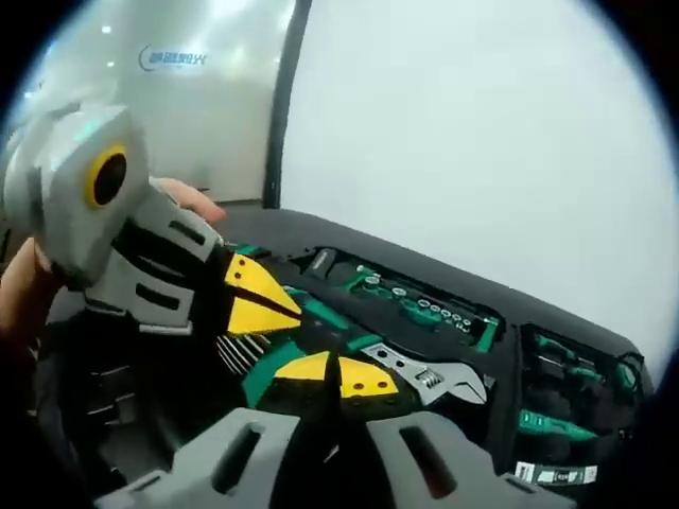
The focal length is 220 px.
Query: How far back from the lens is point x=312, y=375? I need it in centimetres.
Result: 8.0
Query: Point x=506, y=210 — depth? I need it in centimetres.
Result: 33.6
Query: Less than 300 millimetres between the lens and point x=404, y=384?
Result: yes
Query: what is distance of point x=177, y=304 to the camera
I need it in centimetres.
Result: 9.1
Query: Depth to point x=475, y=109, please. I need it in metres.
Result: 0.319
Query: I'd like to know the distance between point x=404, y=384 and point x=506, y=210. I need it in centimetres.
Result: 39.3
